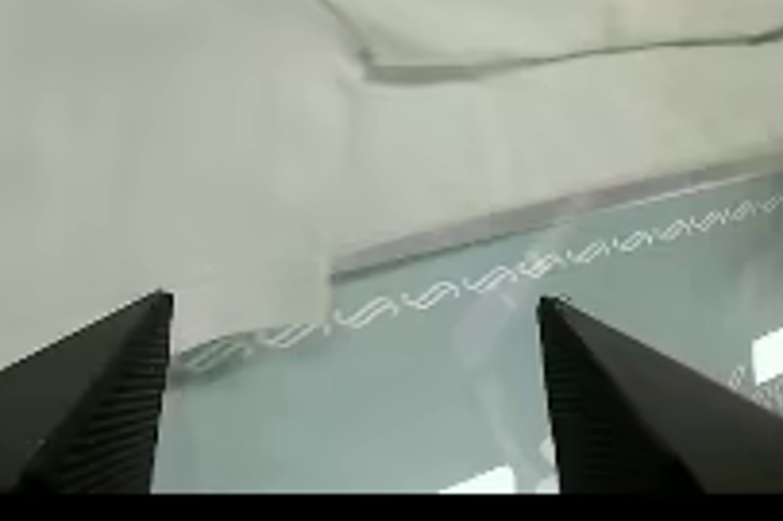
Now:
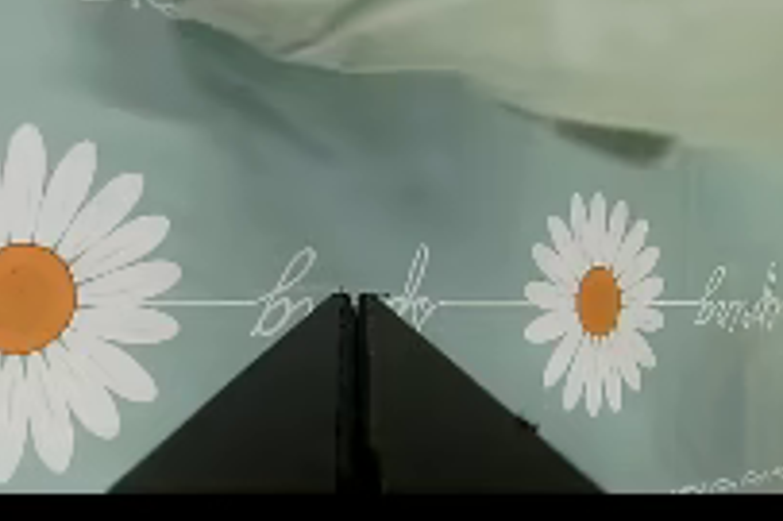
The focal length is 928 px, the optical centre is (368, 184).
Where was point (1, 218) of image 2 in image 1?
out of view
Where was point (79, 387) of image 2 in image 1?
out of view
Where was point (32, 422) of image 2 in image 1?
out of view
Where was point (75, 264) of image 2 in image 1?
out of view
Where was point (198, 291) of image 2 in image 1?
out of view
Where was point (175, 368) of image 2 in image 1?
out of view
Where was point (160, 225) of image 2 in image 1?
out of view
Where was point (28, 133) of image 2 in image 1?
out of view
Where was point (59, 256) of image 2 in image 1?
out of view
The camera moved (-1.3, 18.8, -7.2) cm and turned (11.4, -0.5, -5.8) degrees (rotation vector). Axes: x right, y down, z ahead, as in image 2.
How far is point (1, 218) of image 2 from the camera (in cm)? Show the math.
Match in image 1: out of view, so can't triangulate
Depth ≈ 31.7 cm
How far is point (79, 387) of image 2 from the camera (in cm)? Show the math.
Match in image 1: out of view, so can't triangulate
Depth ≈ 32.9 cm
